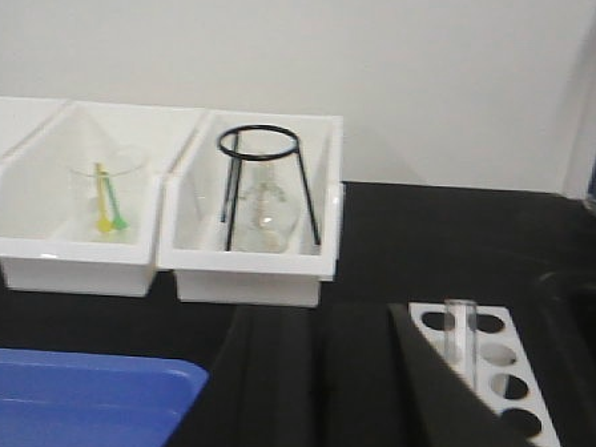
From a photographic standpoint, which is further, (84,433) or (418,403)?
(84,433)

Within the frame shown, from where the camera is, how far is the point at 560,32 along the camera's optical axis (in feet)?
2.397

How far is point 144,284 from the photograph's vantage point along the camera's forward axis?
0.618 metres

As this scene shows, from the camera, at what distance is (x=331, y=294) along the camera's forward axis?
63.3 centimetres

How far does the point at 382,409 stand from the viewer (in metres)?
0.089

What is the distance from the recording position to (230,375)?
0.095 meters

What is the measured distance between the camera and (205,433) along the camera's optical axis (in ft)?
0.274

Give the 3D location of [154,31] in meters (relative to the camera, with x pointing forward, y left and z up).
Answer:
(0.776, 0.170, 0.228)

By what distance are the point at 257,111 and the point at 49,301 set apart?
0.335 metres

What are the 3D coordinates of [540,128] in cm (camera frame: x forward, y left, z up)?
(79.0, -29.5, 11.5)

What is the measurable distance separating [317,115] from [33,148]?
32.7cm

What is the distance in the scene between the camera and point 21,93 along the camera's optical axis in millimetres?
835

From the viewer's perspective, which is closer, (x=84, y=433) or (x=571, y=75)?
(x=84, y=433)

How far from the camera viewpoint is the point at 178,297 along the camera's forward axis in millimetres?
622

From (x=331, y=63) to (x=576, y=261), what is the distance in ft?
1.158

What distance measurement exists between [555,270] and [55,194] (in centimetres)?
52.7

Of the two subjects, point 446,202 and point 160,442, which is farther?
point 446,202
